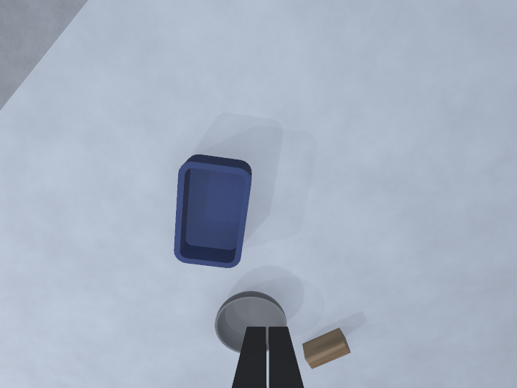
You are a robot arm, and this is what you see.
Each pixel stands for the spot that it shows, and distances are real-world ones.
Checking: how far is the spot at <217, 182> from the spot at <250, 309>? around 18.1 cm
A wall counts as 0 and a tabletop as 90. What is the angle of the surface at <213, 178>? around 90 deg
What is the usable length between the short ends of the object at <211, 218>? around 10.5 cm
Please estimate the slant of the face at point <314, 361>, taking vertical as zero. around 90 deg
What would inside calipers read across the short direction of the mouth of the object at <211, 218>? around 6.2 cm
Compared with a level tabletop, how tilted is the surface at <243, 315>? around 0 deg
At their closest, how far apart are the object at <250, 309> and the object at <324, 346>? around 4.3 cm
